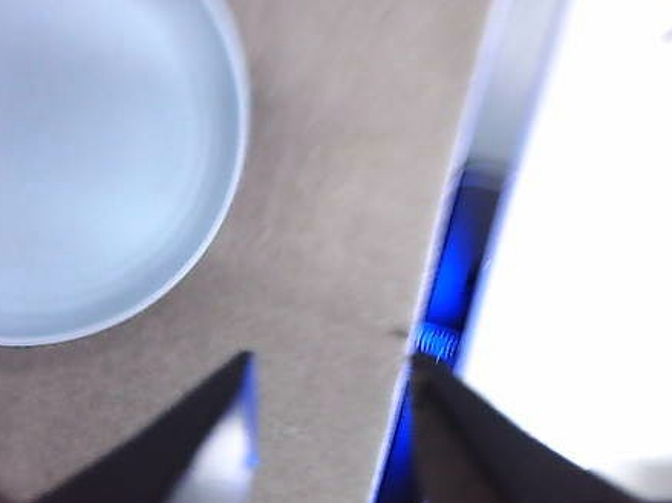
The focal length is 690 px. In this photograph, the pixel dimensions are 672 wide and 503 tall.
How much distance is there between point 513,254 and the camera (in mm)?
338

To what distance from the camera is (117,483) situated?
8.4cm

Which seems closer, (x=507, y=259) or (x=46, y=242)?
(x=46, y=242)

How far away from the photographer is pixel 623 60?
324 millimetres

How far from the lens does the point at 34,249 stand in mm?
315

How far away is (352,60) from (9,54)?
0.496 ft

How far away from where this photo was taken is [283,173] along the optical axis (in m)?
0.32

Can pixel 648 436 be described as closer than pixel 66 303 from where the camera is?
No

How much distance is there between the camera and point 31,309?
0.31m

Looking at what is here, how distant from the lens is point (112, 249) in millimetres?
316

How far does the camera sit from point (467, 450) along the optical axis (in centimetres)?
9.2

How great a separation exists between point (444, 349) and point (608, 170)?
0.380 feet

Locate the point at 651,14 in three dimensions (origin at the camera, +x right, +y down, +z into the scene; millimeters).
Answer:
(145, -110, 320)

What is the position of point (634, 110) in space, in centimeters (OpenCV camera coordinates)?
(14.0, -6.6, 32.6)

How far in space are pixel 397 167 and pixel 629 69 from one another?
11.8cm

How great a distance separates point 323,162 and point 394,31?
67 millimetres

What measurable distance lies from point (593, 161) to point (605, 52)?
0.166 feet

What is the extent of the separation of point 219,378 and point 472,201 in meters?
0.24

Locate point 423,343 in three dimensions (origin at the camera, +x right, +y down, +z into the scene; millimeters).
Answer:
(42, 44, 337)

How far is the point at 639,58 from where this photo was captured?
12.72 inches
